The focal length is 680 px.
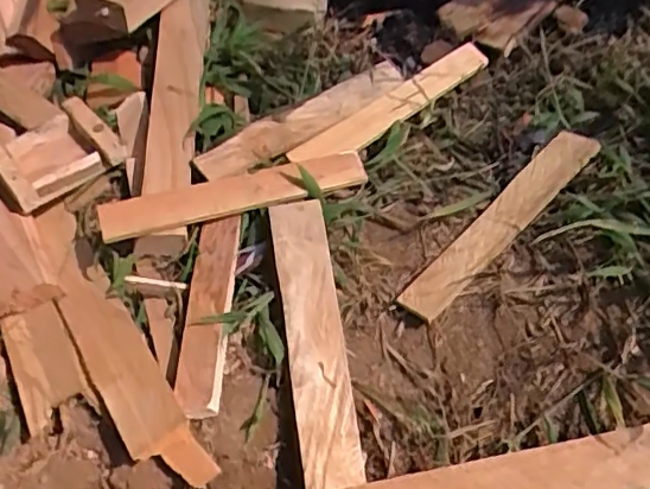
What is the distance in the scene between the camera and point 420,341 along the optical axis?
2.080ft

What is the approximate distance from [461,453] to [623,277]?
0.693 feet

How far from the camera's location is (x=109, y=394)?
63.9 cm

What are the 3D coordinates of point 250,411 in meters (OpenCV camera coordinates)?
(-0.068, 0.154, 0.631)

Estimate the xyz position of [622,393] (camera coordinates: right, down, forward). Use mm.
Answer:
(248, 124, 570)

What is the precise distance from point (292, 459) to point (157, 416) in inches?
5.12

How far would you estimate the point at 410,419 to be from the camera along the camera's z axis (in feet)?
2.026

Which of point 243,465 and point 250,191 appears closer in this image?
point 243,465

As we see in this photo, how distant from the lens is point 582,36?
0.820m

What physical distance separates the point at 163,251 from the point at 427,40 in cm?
43.4

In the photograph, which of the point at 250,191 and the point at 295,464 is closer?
the point at 295,464

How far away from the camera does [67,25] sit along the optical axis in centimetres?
98.1

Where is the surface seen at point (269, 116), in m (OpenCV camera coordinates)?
(-0.066, -0.153, 0.823)

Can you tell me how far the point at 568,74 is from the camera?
810mm

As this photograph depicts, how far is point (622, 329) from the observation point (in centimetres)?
59.4

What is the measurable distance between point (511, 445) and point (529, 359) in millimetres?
78

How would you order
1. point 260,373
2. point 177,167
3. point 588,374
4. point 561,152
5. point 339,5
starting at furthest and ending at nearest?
point 339,5 > point 177,167 > point 561,152 > point 260,373 > point 588,374

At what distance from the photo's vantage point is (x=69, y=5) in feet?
3.212

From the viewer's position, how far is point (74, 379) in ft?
2.200

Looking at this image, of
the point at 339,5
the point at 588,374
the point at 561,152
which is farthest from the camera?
the point at 339,5

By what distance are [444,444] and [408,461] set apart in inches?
1.75

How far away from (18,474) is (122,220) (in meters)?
0.264

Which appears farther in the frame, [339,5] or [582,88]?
[339,5]
